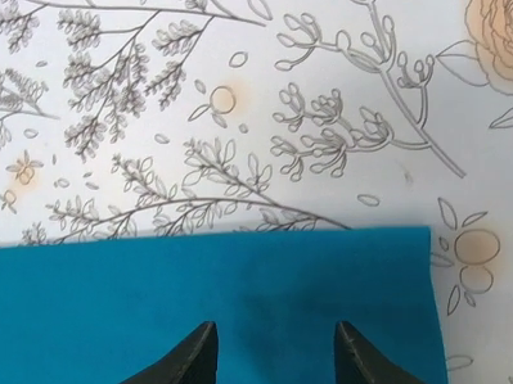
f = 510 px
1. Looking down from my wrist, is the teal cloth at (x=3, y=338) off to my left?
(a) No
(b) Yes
b
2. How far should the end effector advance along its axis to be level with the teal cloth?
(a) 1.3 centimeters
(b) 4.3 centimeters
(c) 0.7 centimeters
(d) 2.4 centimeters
b
